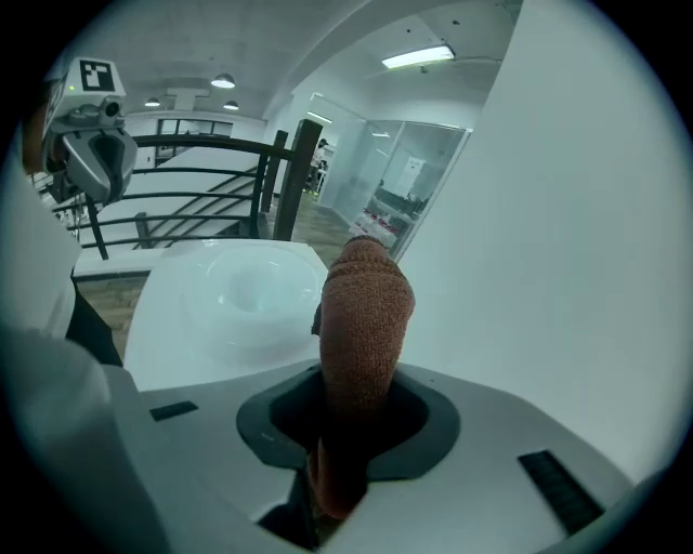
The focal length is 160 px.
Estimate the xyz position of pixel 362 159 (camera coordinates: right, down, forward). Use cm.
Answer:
(28.2, -264.6, 316.6)

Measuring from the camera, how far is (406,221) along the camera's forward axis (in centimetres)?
248.7

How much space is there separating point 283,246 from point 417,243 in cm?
27.2

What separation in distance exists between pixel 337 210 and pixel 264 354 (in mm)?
4190

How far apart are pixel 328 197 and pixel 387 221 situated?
1.921 metres

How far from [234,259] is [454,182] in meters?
0.378

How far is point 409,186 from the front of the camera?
2.346m

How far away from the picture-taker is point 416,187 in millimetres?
2280

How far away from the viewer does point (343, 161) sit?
338.5 centimetres

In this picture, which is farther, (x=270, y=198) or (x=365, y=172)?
(x=365, y=172)

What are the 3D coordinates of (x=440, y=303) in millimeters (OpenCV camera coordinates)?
(165, 46, 275)

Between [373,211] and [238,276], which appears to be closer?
[238,276]

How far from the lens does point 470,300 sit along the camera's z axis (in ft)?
0.760

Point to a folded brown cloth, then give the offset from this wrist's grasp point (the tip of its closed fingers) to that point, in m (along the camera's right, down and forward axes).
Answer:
[367,315], offset (0.015, -0.036, -0.031)

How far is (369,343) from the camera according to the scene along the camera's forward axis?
7.3cm

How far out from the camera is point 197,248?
204 mm

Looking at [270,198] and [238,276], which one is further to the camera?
[270,198]

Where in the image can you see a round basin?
[244, 295]

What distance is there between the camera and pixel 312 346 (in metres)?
0.169
